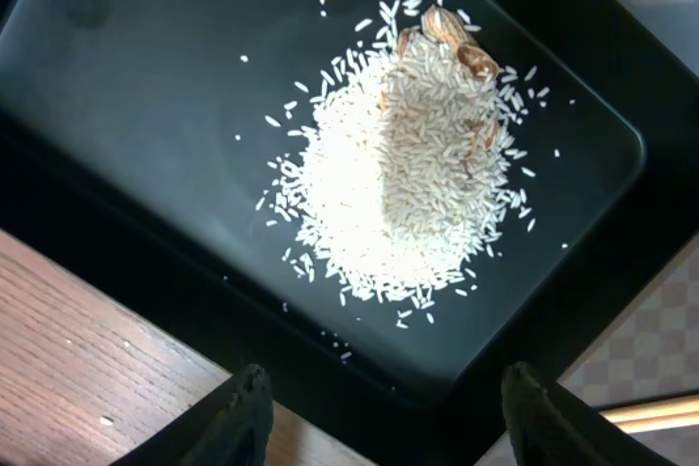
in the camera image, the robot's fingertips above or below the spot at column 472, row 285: below
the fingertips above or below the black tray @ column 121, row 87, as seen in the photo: below
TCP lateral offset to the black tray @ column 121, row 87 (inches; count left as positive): 4
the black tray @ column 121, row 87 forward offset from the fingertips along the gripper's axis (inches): 5
